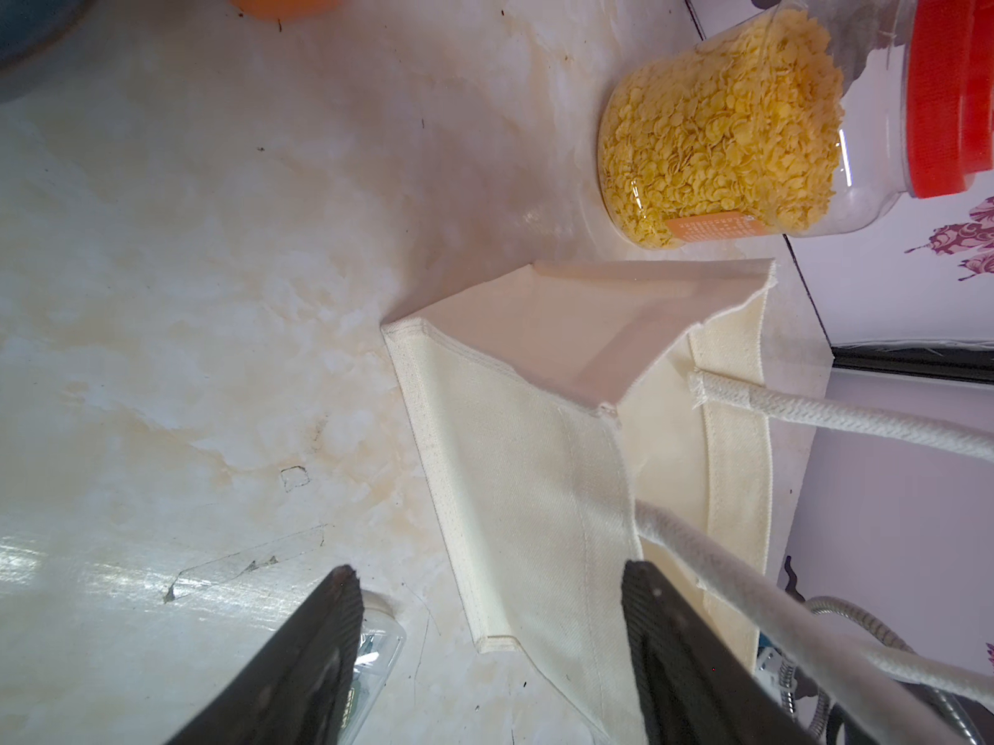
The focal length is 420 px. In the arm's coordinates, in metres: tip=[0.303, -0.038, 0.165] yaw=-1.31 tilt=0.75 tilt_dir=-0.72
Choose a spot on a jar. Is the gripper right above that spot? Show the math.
Jar: at (828, 110)
Going straight down, the gripper lands at: (306, 444)
Error right in the image ≈ 0.237 m
Error up in the image ≈ 0.166 m
Image right, in the arm's axes = (cos(yaw), sin(yaw)) = (cos(-1.31), sin(-1.31)) = (0.258, -0.966)
Image up, in the arm's axes = (-sin(yaw), cos(yaw)) = (0.966, 0.258)
Move = error right × image right + error up × image up = 0.237 × (0.258, -0.966) + 0.166 × (0.966, 0.258) = (0.222, -0.186) m
Goal = tip + move = (0.303, -0.038) + (0.222, -0.186) = (0.525, -0.224) m
Length of the move = √(0.222² + (-0.186)²) = 0.290 m
Lined up (within 0.02 m)? 0.290 ≥ 0.02, so no
